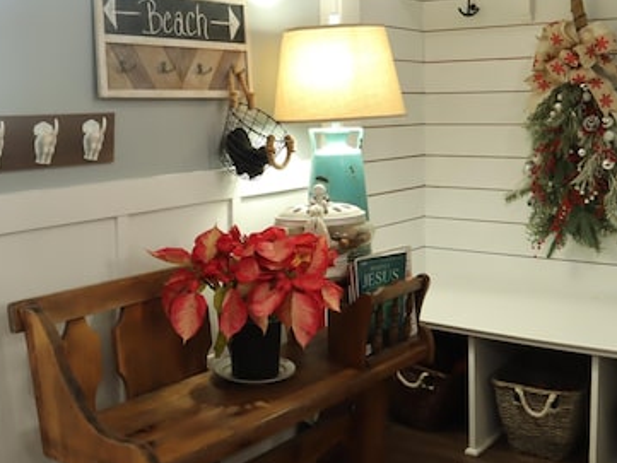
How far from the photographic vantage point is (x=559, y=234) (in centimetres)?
325

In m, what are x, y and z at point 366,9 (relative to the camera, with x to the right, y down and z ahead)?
(0.21, -0.79, 3.19)

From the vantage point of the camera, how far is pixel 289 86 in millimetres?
2607

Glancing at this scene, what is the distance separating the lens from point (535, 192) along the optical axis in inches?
129

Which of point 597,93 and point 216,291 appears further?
point 597,93

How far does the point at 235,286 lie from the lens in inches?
81.5

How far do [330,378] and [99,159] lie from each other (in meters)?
0.79

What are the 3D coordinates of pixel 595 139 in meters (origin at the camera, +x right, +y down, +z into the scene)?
(0.98, -0.32, 3.12)

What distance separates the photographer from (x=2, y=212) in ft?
6.61

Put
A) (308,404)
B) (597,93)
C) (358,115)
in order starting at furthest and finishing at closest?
(597,93), (358,115), (308,404)

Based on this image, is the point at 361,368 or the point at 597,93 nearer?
the point at 361,368

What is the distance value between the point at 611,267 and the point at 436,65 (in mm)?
1015

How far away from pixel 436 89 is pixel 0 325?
213cm

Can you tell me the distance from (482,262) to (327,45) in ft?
4.48

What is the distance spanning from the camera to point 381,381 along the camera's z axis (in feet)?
8.25

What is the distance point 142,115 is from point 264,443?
3.82ft

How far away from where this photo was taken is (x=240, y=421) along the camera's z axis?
1.96 meters

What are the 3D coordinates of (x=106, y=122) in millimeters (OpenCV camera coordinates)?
(-508, -275, 2237)

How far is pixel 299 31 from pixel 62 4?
29.9 inches

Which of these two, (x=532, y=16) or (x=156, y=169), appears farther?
(x=532, y=16)

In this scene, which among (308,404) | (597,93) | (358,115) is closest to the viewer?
(308,404)

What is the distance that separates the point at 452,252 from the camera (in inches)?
144

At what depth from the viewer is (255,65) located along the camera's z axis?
2.74 m
